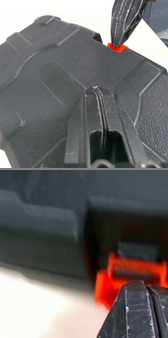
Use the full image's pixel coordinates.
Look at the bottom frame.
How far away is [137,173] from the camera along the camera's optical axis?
0.109 m

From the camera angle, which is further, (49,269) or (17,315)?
(17,315)

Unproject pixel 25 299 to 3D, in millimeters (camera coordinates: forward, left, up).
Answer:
(159, 30, -24)

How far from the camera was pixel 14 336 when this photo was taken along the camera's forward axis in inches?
5.94

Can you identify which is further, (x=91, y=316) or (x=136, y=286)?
(x=91, y=316)

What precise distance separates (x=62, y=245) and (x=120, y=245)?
0.021m

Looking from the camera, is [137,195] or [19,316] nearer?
[137,195]

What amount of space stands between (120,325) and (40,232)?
0.177 ft

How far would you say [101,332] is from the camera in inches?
2.78

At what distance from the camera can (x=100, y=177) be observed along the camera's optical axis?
0.111m

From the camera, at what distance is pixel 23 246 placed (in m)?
0.120

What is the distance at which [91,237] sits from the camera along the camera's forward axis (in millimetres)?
110

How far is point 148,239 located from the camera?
10.5 centimetres

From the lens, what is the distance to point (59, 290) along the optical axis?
0.157 meters

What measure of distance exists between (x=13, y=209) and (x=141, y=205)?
47 mm

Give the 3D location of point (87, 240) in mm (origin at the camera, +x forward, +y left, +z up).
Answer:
(108, -1, 5)

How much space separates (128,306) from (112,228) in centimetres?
4.1

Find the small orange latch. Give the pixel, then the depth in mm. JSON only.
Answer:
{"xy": [114, 281], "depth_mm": 110}
